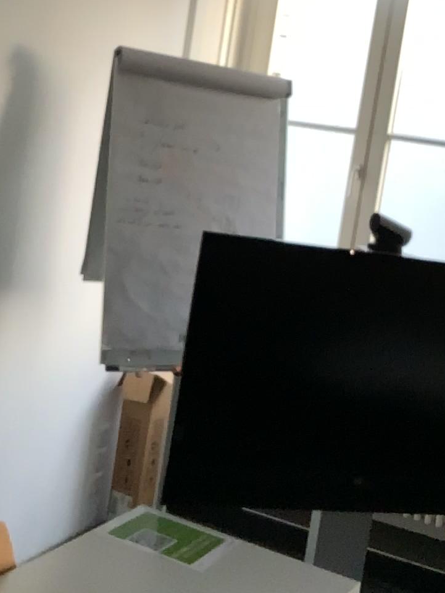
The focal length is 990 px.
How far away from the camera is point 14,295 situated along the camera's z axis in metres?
3.49

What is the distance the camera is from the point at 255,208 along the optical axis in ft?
11.8

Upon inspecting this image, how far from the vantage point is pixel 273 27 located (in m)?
4.70

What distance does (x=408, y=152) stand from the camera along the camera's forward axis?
4403 mm

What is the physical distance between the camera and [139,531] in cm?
242

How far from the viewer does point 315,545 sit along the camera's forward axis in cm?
321

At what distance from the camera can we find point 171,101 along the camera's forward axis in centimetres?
341

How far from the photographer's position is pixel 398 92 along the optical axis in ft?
14.3

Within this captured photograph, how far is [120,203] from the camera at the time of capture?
10.8 feet

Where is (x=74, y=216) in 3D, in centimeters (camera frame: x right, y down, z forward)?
(-54, -29, 363)
